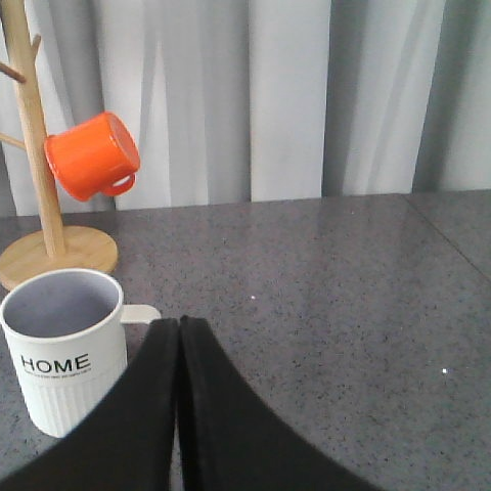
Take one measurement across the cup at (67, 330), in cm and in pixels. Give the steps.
Actual size ≈ 10.0 cm
Endpoints: (21, 392), (109, 276)
Size in pixels = √((109 − 21)² + (392 − 276)²) = 146 px
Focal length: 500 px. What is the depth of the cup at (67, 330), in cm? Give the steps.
Depth = focal length × actual size ÷ size in pixels = 500 × 10.0 ÷ 146 = 34.2 cm
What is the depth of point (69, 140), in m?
0.480
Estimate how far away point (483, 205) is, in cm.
64.3
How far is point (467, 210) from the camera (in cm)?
63.1
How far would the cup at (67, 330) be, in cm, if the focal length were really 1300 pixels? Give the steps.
Depth = focal length × actual size ÷ size in pixels = 1300 × 10.0 ÷ 146 = 89.0 cm
